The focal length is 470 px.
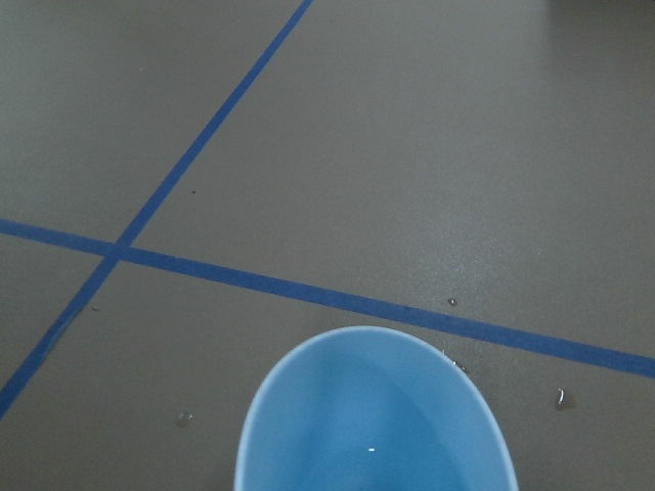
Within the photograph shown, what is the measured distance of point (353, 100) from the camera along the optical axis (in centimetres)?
36.2

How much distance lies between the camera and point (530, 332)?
0.743ft

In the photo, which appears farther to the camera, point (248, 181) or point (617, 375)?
point (248, 181)

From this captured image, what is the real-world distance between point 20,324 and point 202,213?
0.113 metres

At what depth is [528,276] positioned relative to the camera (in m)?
0.247

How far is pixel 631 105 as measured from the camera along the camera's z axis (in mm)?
339

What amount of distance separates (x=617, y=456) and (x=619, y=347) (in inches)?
2.05

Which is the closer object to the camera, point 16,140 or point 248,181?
point 248,181

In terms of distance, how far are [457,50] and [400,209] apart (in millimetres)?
196

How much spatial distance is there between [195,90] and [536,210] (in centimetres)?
27.5

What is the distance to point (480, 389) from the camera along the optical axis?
210mm

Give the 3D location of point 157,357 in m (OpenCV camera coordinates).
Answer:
(-0.083, 0.055, 0.229)

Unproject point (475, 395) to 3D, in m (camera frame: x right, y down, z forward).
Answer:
(0.047, 0.049, 0.152)

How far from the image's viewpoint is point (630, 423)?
0.645ft

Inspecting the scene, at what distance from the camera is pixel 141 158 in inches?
13.05

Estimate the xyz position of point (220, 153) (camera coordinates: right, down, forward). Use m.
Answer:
(-0.075, -0.063, 0.329)

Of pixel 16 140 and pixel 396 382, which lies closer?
pixel 396 382

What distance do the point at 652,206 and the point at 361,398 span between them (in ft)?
0.720

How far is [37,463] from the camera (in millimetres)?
199

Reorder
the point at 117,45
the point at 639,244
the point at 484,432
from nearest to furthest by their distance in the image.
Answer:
1. the point at 484,432
2. the point at 639,244
3. the point at 117,45

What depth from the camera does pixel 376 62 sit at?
15.61 inches

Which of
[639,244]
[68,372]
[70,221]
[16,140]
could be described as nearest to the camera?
[68,372]

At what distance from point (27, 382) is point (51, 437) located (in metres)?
0.034
